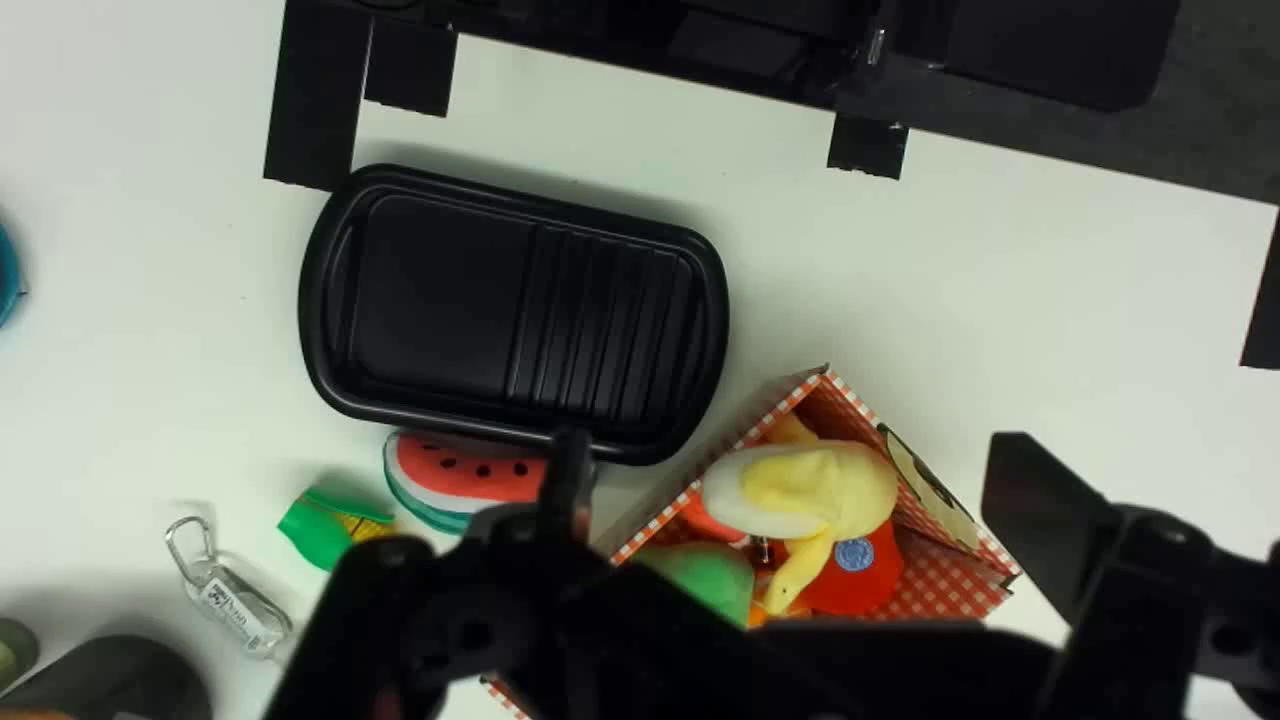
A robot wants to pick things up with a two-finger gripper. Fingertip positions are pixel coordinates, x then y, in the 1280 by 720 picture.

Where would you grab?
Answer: [[223, 636], [279, 582]]

